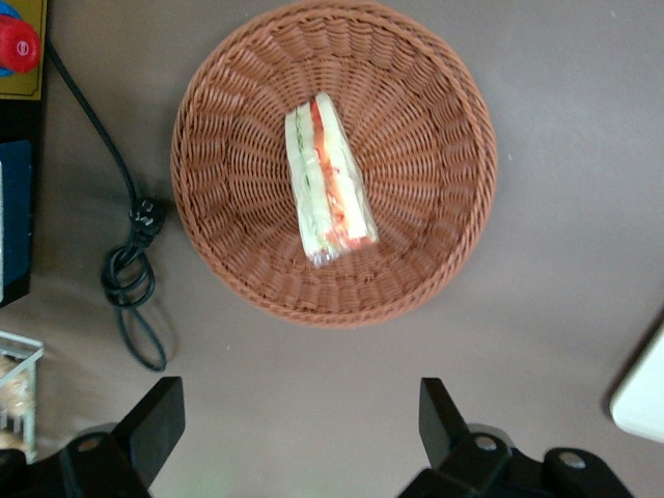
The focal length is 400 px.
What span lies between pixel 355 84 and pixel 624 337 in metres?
0.41

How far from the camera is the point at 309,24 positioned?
32.7cm

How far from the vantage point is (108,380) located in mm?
532

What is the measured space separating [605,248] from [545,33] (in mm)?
222

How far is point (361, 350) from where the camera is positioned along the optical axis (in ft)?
1.59

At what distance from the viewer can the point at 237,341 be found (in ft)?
1.62

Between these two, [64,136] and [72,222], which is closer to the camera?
[64,136]

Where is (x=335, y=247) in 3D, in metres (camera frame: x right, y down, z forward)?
(0.001, -0.005, 0.305)

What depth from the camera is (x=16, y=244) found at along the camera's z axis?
419 millimetres

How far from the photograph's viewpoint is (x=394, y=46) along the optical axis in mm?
333

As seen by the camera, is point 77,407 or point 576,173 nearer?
point 576,173

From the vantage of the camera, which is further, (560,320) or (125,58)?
(560,320)

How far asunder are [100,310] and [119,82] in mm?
271

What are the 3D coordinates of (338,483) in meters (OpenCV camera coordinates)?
(0.005, 0.323, 0.563)

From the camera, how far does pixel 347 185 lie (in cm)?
31.6

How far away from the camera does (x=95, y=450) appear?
0.10 m

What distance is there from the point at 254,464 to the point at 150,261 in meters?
0.32
